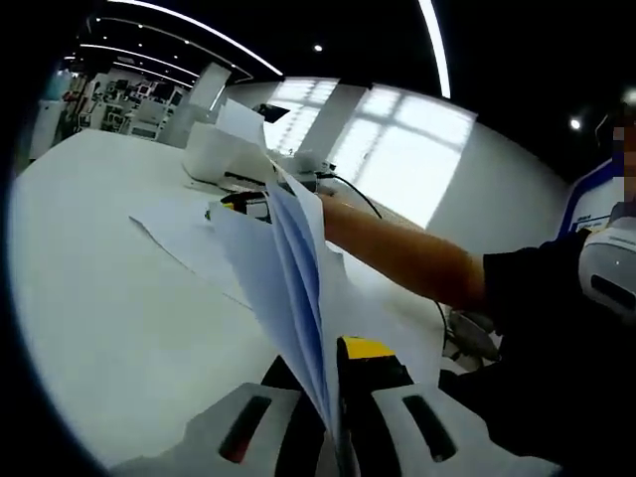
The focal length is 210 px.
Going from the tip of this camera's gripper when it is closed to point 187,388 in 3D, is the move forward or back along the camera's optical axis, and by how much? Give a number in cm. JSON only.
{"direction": "back", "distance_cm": 4.4}

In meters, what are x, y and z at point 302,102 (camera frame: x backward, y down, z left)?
(-3.371, -2.576, 0.571)

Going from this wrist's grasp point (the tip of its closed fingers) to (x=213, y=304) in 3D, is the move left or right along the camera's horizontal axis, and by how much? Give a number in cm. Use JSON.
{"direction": "left", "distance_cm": 10.7}

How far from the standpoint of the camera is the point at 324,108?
3122mm

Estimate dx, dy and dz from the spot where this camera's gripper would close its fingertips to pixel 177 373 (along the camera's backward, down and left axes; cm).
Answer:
(3.9, 3.7, 9.8)

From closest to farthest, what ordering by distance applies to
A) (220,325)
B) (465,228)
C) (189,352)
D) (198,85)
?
(189,352), (220,325), (465,228), (198,85)

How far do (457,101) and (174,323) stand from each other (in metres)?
3.374

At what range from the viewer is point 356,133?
2839 mm

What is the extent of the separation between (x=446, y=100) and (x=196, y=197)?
126.06 inches

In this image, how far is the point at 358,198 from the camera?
2.790 m

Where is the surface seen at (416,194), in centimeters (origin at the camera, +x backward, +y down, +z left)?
(-242.2, -54.6, -104.6)

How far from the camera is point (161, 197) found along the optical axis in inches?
10.75

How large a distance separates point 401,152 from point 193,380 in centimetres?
290.6

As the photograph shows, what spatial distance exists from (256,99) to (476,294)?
220.03 inches

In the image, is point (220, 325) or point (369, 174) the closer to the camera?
point (220, 325)

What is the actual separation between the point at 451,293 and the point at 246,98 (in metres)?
6.072

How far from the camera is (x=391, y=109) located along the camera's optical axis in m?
2.582

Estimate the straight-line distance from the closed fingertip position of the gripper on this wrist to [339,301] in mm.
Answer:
165

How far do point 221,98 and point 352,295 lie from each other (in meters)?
7.430

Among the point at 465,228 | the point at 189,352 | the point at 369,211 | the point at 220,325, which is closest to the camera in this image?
the point at 189,352

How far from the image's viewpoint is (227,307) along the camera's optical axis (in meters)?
0.171

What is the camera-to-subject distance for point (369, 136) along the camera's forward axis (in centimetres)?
274.2

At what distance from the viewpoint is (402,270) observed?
293 millimetres

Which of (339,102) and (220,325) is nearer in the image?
(220,325)

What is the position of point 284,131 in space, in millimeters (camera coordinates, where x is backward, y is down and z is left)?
(-3538, -2015, 905)

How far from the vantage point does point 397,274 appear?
298 mm

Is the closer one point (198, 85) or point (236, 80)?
point (198, 85)
